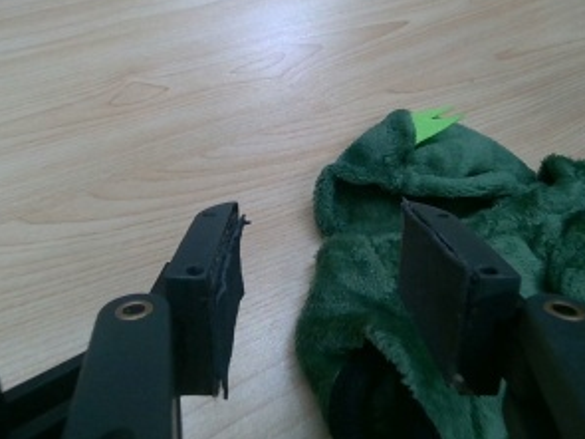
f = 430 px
Question: Tell me the distance from the viewpoint to the fleece at (492,221).
A. 0.385 m
B. 0.086 m
C. 0.181 m
Answer: C

Question: Out of the surface at (377,16) and the surface at (465,144), which one is the farther away?
A. the surface at (465,144)
B. the surface at (377,16)
Answer: B

Question: How distant is the fleece at (492,221) from the surface at (288,84)?
A. 0.194 m
B. 0.088 m
C. 0.130 m
D. 0.059 m
Answer: C

